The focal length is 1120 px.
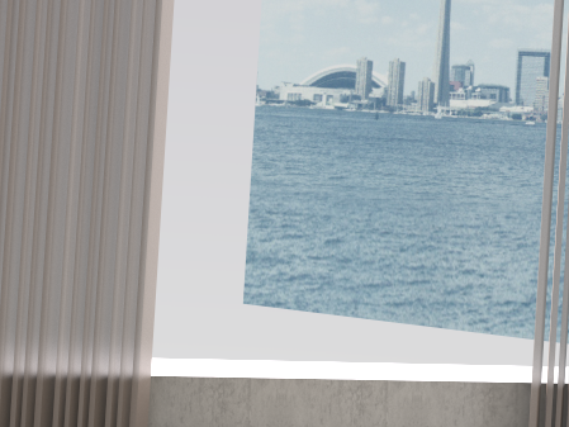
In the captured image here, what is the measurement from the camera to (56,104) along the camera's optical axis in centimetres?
248

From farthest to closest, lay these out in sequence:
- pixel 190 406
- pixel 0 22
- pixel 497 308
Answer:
pixel 497 308 → pixel 190 406 → pixel 0 22

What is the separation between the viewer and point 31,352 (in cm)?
253

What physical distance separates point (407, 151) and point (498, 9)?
4.79 m

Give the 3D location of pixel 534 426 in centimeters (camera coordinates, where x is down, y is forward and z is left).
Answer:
(51, 274, -60)

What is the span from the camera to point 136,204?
2539 mm

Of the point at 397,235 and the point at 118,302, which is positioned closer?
the point at 118,302

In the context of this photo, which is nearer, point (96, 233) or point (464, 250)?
point (96, 233)

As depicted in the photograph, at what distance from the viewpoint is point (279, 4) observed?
109ft

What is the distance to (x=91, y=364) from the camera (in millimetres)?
2583

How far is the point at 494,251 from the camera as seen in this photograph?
31565 millimetres

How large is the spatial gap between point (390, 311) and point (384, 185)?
3.61 metres

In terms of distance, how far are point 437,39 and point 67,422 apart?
3006 cm

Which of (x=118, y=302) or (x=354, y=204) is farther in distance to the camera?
(x=354, y=204)

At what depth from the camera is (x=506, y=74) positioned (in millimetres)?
31119

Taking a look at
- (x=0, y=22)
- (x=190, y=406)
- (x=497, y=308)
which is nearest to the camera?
(x=0, y=22)

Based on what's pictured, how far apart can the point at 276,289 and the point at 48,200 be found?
3150 centimetres

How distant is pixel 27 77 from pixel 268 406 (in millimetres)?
950

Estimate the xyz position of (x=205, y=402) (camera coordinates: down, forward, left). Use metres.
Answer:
(0.44, 2.69, 0.18)

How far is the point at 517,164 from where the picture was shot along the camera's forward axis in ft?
102

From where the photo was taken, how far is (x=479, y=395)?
280 centimetres

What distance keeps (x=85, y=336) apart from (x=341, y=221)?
30612 mm

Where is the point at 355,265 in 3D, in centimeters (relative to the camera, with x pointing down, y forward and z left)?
(149, 3303, -207)
